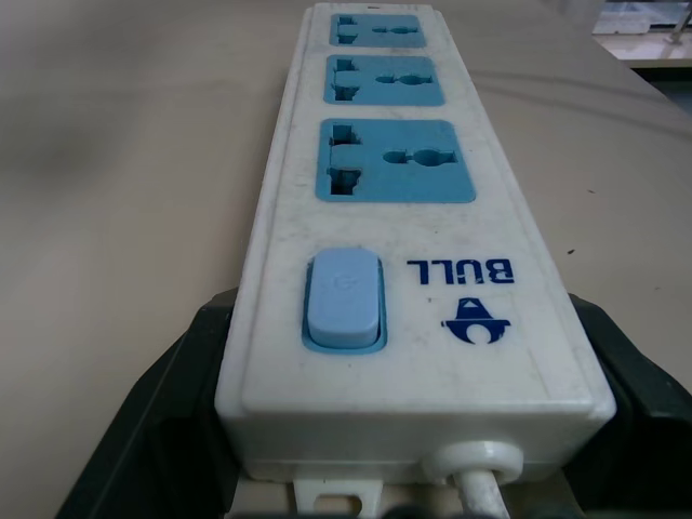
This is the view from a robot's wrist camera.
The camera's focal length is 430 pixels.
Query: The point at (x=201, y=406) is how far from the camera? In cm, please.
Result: 6cm.
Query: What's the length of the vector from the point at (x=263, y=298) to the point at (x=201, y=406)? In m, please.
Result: 0.02m.
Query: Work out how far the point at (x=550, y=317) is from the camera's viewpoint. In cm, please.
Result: 7cm.
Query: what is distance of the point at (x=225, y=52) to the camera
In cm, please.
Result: 22cm.
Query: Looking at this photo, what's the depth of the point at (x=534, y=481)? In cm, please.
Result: 8cm.
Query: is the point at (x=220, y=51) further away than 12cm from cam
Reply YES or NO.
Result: YES.
